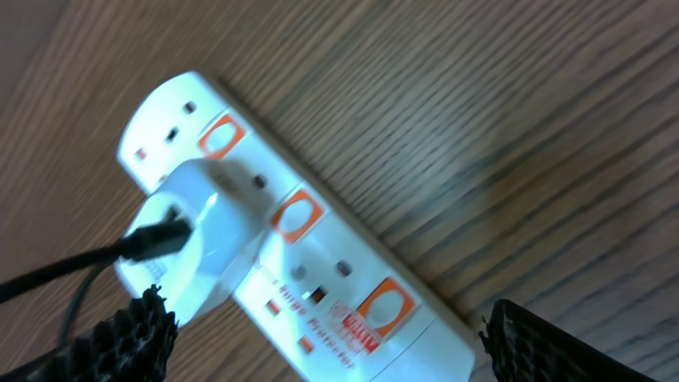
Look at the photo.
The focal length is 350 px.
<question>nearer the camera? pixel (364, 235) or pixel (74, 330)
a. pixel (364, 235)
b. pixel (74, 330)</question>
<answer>a. pixel (364, 235)</answer>
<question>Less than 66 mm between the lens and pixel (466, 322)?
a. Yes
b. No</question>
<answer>b. No</answer>
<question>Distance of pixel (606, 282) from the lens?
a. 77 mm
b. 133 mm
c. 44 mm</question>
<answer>b. 133 mm</answer>
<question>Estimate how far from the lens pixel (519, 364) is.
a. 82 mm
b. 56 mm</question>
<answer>a. 82 mm</answer>
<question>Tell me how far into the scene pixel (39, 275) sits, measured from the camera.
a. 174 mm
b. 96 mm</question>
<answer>b. 96 mm</answer>
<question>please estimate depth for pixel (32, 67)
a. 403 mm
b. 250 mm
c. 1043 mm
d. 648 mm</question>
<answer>b. 250 mm</answer>
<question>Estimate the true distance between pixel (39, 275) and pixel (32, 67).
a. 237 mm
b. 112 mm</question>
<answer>a. 237 mm</answer>
